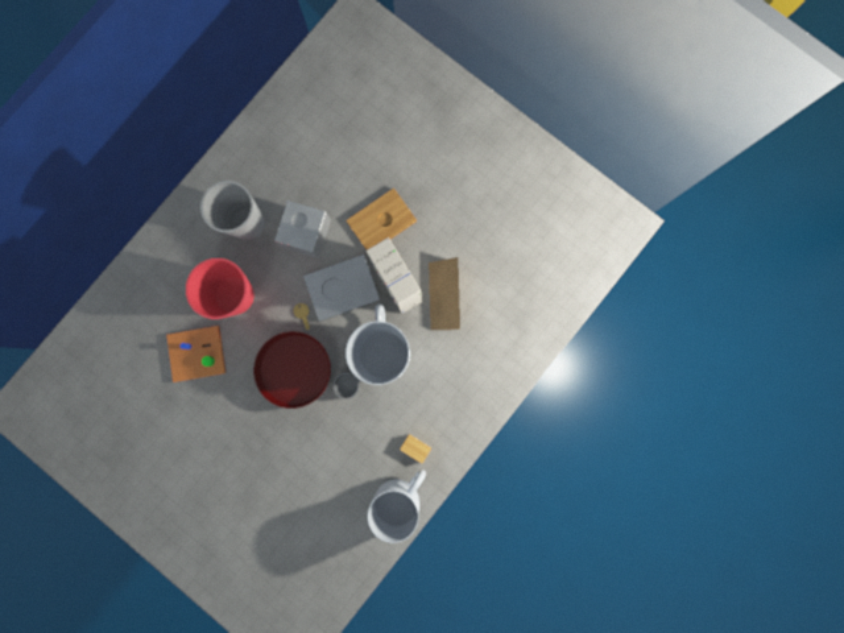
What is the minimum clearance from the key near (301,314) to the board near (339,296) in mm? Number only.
9
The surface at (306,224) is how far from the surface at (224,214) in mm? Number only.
133
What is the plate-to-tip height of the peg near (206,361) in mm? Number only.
14
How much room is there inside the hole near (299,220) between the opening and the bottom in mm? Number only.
8
